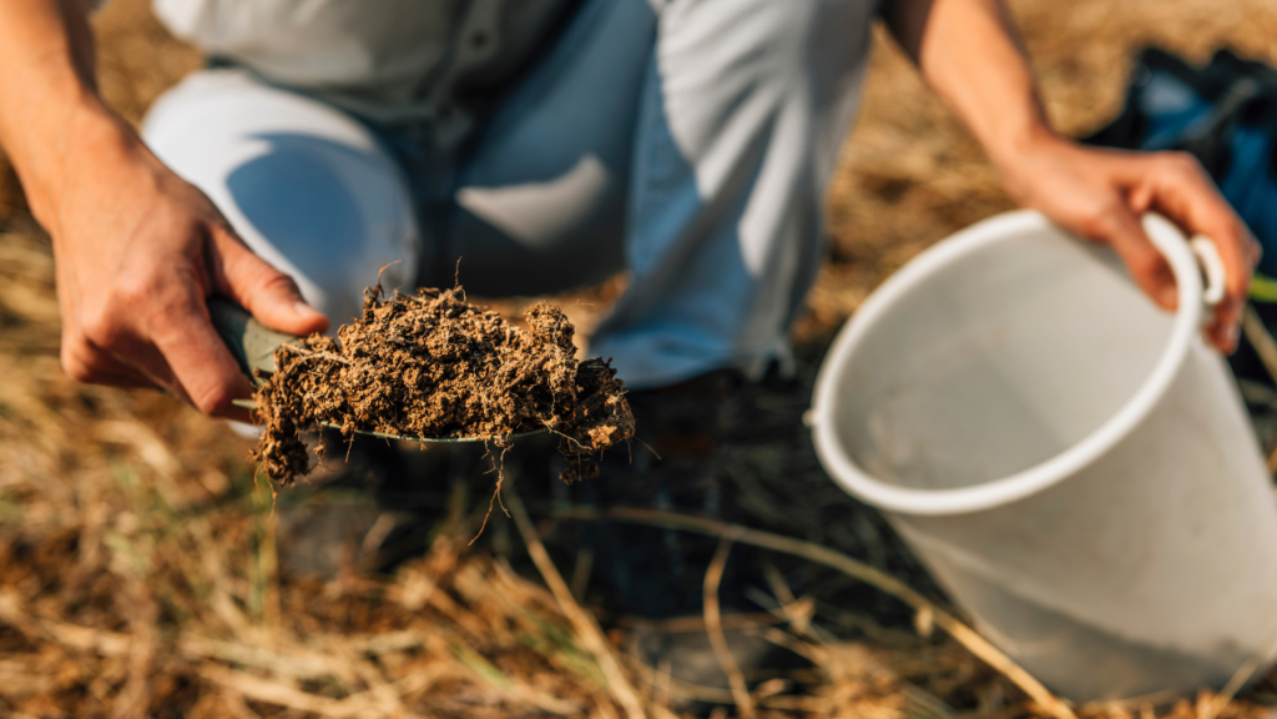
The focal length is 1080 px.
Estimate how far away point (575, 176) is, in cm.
71.2
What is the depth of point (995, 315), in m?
0.728
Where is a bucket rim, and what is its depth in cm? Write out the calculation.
Pixel: (1045, 467)
Opposite edges: (818, 456), (1199, 287)
Span in the image = √((1199 - 818)² + (456 - 287)²) = 417 px
True span ≈ 23.0 cm
Depth = focal length · true span / span in the image = 1080 · 23.0 / 417 = 59.6 cm
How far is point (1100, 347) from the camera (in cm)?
72.8
